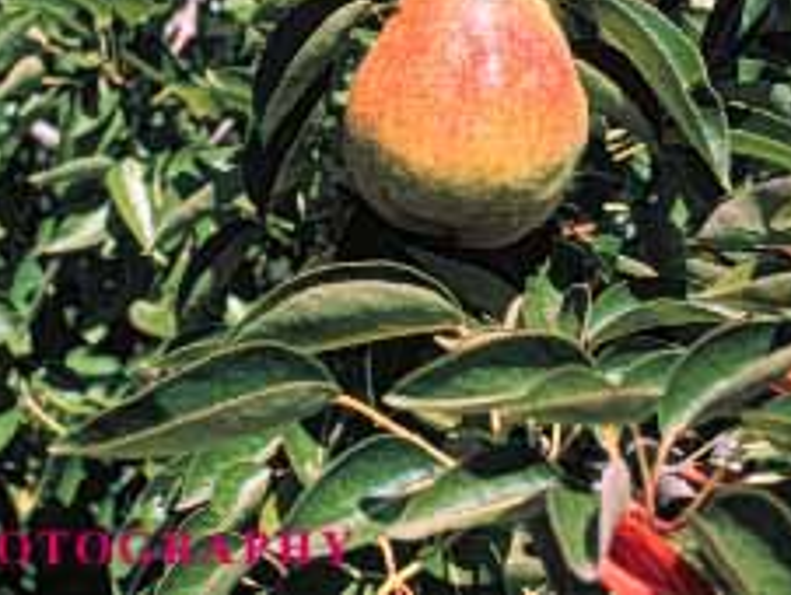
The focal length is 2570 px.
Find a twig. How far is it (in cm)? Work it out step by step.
Location: (393, 428)
Edge pixels: (337, 397), (453, 463)
Size in the image = √((453 - 337)² + (463 - 397)²) = 133 px
Real size ≈ 3.7 cm
Distance = focal length × real size / size in the image = 2570 × 3.7 / 133 = 71.5 cm
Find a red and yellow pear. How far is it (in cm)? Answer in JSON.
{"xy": [470, 82], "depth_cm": 74.9}
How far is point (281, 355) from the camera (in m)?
0.691
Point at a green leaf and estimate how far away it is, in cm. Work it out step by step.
Location: (208, 404)
Edge pixels: (57, 449), (327, 372)
Size in the image = √((327 - 57)² + (449 - 372)²) = 281 px
Real size ≈ 7.4 cm
Distance = focal length × real size / size in the image = 2570 × 7.4 / 281 = 67.7 cm
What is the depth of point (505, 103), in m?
0.744
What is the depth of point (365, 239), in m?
0.819
